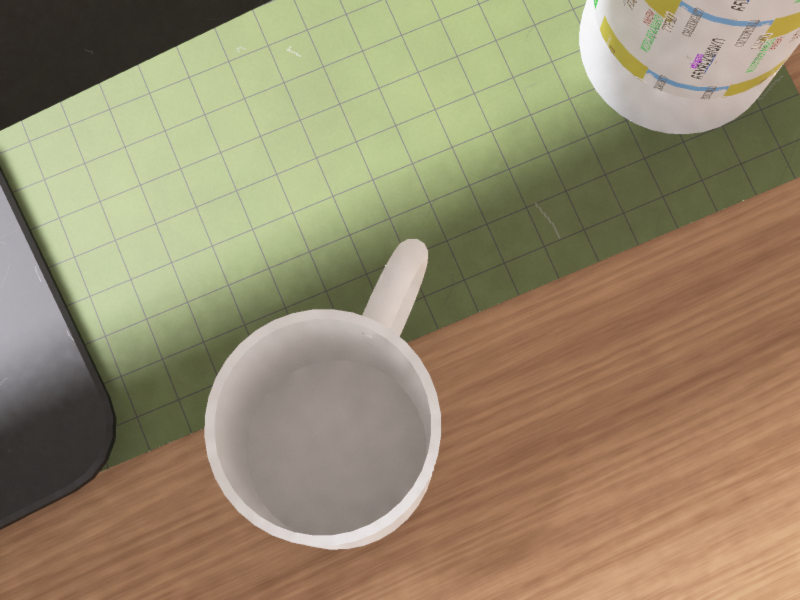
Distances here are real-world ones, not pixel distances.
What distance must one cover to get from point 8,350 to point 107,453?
52 millimetres

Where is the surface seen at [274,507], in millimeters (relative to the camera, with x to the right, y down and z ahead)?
(-45, 75, 493)

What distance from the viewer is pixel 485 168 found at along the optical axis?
0.521 m

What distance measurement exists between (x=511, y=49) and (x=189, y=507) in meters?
0.212

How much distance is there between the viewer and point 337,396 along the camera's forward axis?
50.0 centimetres

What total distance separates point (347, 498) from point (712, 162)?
18.7 cm

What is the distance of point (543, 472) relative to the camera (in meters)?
0.500

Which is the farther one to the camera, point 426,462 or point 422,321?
point 422,321

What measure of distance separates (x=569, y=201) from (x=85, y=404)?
0.637ft

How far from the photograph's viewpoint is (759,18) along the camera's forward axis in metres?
0.412

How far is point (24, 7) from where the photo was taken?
32.9 centimetres

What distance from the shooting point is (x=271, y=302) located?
51.1 centimetres

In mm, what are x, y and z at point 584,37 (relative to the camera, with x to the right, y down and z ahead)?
(70, -99, 517)

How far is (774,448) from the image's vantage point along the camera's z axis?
50.1cm

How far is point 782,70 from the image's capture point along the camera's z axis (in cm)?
52.8

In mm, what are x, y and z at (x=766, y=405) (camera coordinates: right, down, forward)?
(135, 39, 504)

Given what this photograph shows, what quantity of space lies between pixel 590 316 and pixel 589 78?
0.304 ft

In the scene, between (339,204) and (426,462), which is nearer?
(426,462)

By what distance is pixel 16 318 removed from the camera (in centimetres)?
50.0

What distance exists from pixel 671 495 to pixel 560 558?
0.047 meters
